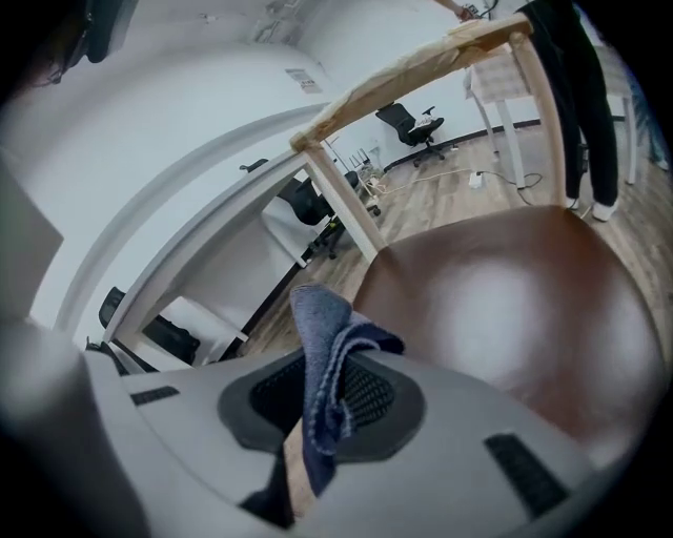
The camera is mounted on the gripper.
Does the camera see the point at (413, 186) from a shorter distance than the point at (378, 140)? Answer in JSON. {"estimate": true}
How far into the scene is the point at (373, 150), counting from the camera in m? Answer in JSON. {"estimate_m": 2.29}
How far is the point at (413, 186) away from the point at (243, 267) in m? Answer in JSON. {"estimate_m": 1.84}
how far past the point at (444, 276) is the point at (429, 150), depth-wise
Measure in m. Answer in JSON. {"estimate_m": 1.61}
Depth to the point at (425, 138), please. Measure in m. Answer in JSON. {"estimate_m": 1.57}
Could you tell me how far apart the point at (429, 150) and the point at (373, 150) really are in m? Answer in JSON. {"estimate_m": 0.92}
What's the 3D distance the point at (378, 140) to the point at (444, 276) in m? Answer in JSON. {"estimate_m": 3.13}
